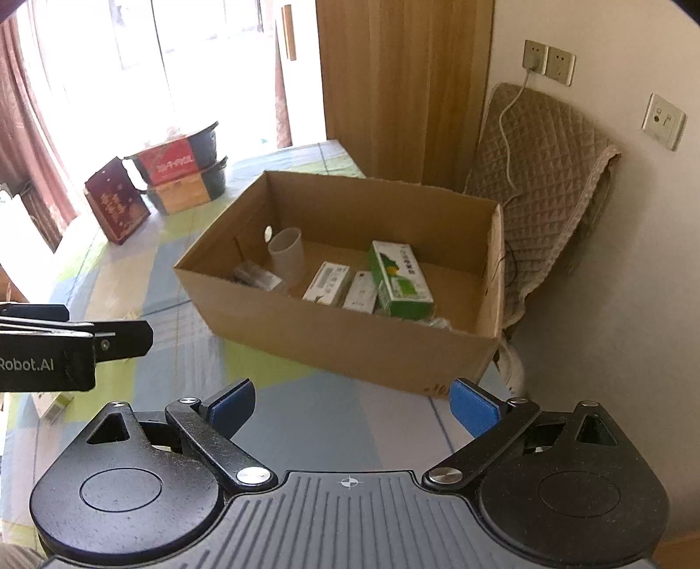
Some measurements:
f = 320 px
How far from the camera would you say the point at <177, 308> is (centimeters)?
45.1 centimeters from the camera.
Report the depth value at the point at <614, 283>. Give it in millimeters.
I'd say 574 millimeters.
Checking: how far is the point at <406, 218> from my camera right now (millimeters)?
About 428 millimeters.
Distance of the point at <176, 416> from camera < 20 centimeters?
Yes.
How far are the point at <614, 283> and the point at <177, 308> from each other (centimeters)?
88.7 centimeters or so.
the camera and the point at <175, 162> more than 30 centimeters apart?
Yes.
